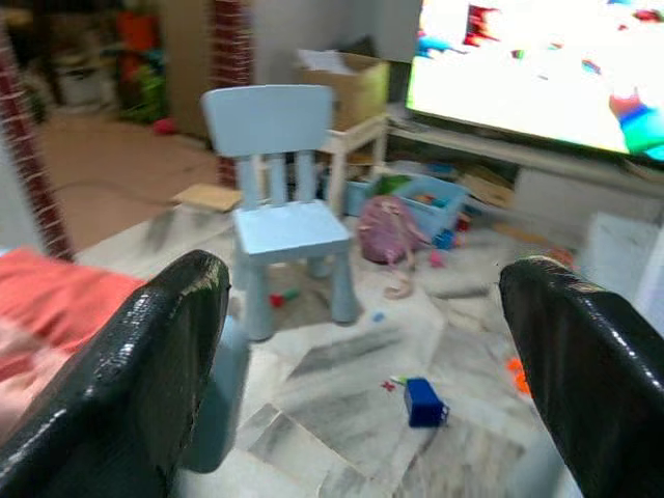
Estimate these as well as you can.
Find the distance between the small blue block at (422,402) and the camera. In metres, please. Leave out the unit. 1.007
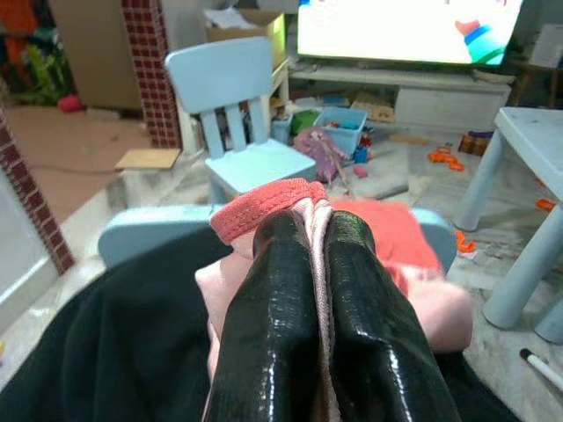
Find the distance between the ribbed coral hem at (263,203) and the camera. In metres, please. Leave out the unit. 0.100
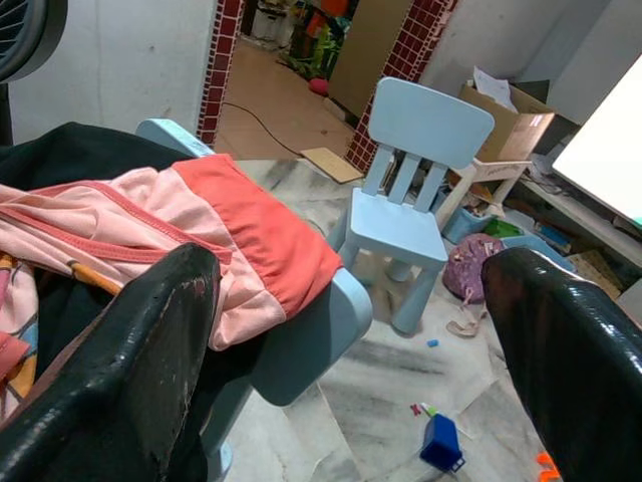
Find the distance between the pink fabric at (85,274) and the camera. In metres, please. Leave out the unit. 0.247
